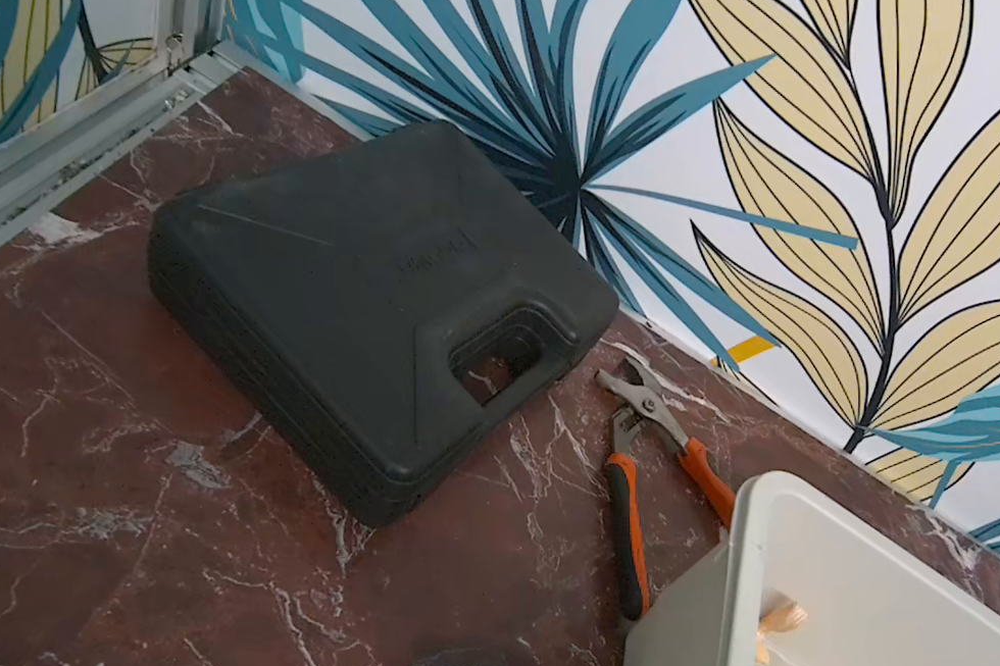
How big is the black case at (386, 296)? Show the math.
Actual size ≈ 18.3 cm
Endpoints: (275, 173), (500, 422)
Apparent size = √((500 − 275)² + (422 − 173)²) = 336 px
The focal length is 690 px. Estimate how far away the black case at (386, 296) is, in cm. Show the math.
Depth = focal length × actual size / apparent size = 690 × 18.3 / 336 = 37.6 cm
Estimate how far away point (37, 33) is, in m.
0.424
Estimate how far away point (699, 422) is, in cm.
56.2
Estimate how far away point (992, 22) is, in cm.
43.3
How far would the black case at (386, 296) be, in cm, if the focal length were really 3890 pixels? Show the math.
Depth = focal length × actual size / apparent size = 3890 × 18.3 / 336 = 211.9 cm
